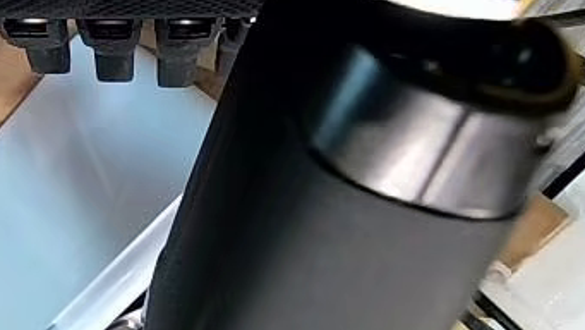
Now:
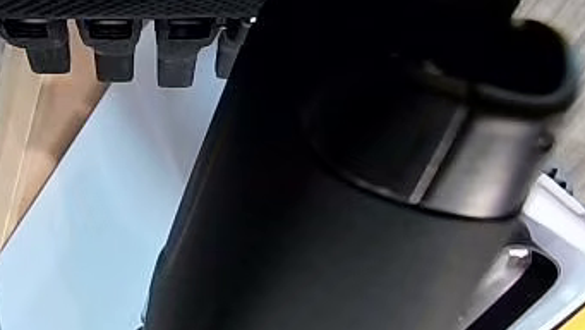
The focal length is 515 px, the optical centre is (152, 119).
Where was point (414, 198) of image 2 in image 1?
on the gripper
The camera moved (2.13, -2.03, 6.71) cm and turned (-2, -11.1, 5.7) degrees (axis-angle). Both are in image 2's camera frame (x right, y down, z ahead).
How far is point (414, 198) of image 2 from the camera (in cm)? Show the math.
In image 1: it moves with the camera, so can't triangulate
Depth by eye ≈ 4.8 cm
